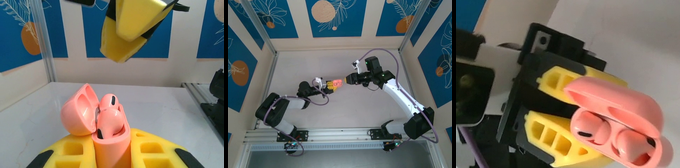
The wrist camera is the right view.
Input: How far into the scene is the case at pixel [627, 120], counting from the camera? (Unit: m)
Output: Roughly 0.139m from the viewpoint.
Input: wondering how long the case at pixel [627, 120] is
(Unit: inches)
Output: I'd put the case at pixel [627, 120] at 2.5in.
